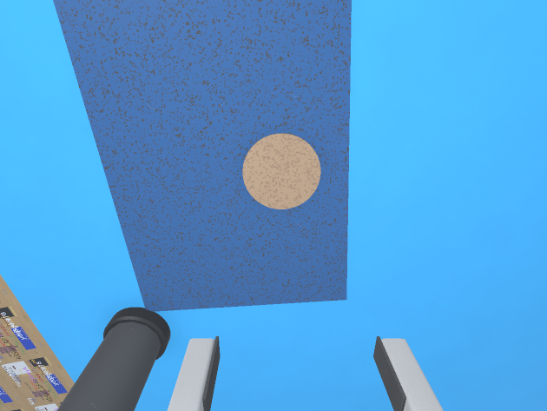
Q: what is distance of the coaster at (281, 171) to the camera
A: about 13.8 inches
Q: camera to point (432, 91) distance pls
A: about 12.8 inches
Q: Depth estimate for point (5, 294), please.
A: about 51.3 inches
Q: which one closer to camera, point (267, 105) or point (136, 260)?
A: point (267, 105)
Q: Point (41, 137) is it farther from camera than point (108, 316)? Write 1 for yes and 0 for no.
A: 0
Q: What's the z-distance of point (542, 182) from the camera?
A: about 14.2 inches
